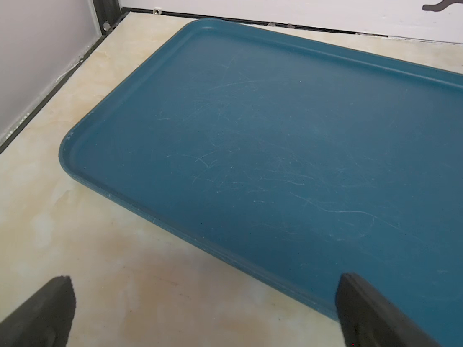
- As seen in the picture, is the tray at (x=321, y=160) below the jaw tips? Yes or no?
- No.
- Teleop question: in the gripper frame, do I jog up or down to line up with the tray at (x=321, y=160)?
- Down.
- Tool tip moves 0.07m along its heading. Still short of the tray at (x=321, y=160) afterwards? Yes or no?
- Yes.
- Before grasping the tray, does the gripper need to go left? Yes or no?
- No.
